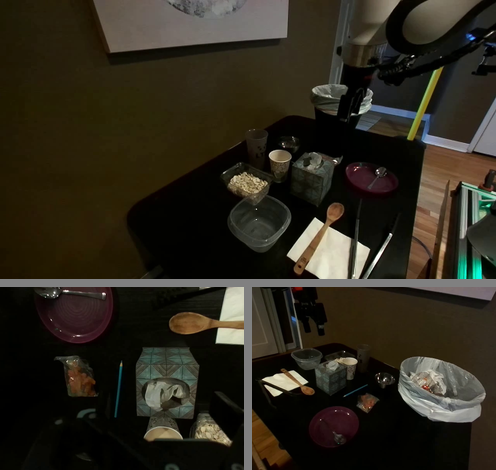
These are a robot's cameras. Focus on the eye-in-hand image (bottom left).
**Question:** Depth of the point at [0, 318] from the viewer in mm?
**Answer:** About 491 mm.

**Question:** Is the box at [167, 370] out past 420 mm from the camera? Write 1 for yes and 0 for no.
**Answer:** 0

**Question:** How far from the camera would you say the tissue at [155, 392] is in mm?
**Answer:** About 327 mm.

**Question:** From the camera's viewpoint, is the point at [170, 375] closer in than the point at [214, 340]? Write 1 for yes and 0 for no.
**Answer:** 1

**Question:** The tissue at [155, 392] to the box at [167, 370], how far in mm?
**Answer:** About 44 mm.

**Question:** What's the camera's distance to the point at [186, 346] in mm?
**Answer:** About 434 mm.

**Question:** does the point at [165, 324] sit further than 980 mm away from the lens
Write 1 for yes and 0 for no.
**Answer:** 0

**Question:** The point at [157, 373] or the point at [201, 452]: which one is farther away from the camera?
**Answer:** The point at [157, 373].

